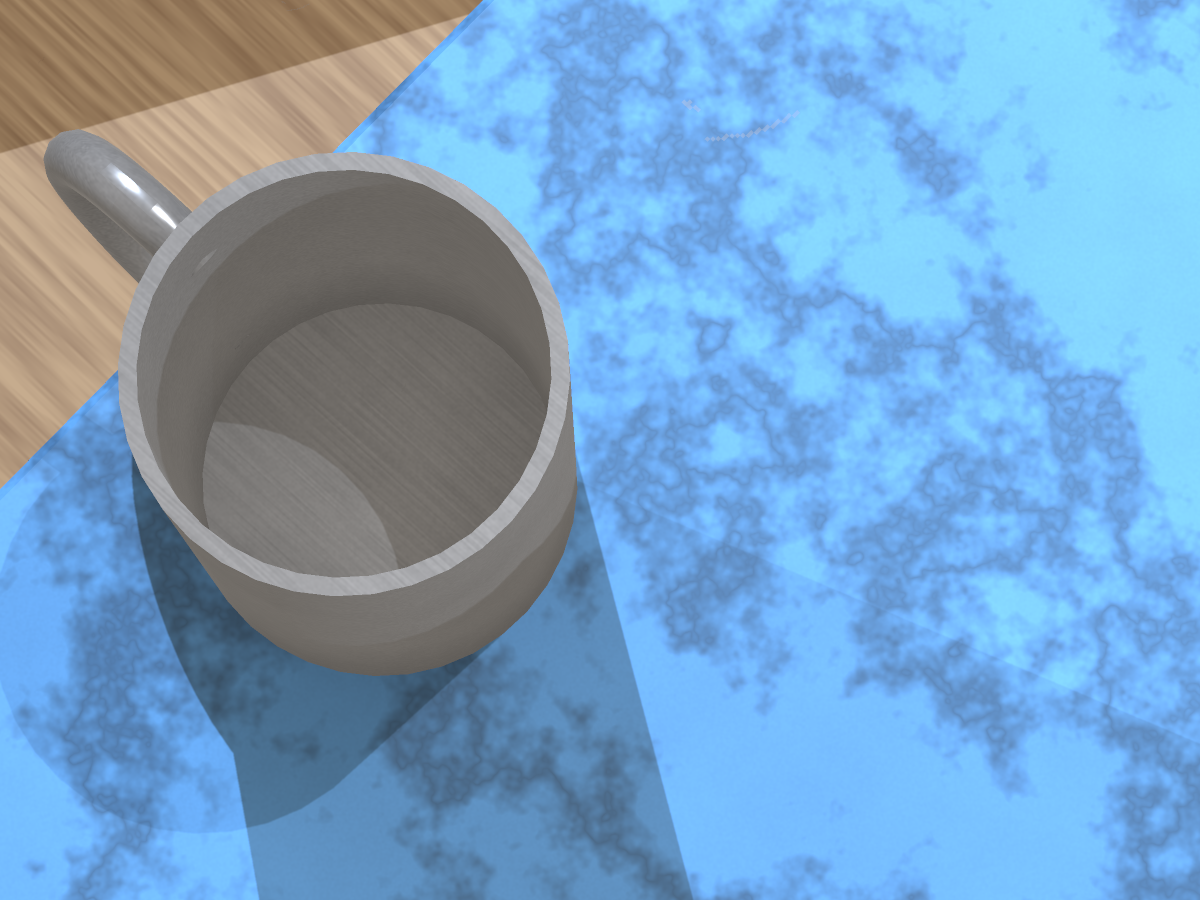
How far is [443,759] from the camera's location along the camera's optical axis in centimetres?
75.4

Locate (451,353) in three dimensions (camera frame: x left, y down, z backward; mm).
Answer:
(28, -18, -763)

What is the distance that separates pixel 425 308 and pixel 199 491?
55 mm

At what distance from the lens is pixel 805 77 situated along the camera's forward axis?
2.544 feet

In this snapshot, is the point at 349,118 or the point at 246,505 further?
the point at 349,118

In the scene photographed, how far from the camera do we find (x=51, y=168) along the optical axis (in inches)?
27.26

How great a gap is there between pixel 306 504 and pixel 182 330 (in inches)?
2.87

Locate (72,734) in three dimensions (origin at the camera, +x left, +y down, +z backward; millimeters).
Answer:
(98, 53, -755)

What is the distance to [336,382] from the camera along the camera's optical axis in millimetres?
762

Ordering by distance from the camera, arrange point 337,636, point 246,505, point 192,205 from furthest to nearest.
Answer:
1. point 192,205
2. point 246,505
3. point 337,636

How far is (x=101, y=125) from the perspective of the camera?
1742 millimetres

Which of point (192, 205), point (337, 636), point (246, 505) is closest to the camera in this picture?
point (337, 636)

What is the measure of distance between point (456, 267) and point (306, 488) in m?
0.07

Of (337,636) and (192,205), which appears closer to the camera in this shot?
(337,636)

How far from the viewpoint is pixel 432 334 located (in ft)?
2.50

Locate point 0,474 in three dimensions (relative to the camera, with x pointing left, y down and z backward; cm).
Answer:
(25.2, 1.0, -171.6)

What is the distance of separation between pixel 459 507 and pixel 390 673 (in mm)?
33

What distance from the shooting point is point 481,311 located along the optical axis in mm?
741

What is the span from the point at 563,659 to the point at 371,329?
71 millimetres

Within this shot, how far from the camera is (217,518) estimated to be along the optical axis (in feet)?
2.48

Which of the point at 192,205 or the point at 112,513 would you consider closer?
the point at 112,513

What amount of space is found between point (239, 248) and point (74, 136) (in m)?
0.03

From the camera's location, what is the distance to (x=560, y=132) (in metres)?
0.77
